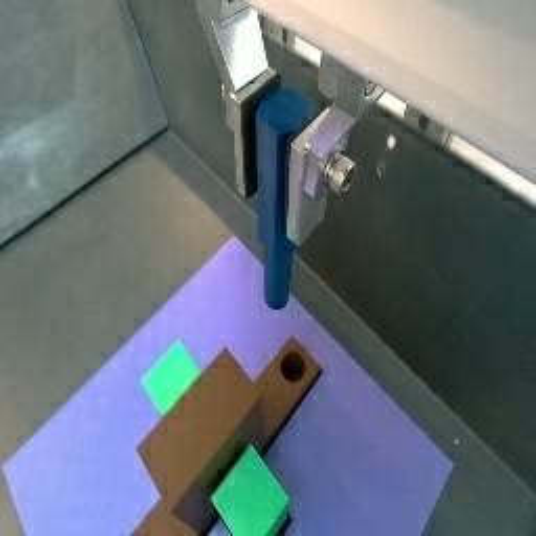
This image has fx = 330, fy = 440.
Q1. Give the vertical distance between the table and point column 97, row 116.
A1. ~0.041 m.

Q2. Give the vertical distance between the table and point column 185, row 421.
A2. ~0.132 m.

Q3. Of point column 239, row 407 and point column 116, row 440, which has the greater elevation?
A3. Point column 239, row 407.

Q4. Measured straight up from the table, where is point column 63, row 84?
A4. ~0.073 m.

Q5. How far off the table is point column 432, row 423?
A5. ~0.000 m.

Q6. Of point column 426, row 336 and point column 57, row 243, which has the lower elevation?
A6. Point column 57, row 243.

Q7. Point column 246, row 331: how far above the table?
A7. ~0.054 m.

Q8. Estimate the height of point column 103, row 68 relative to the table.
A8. ~0.069 m.

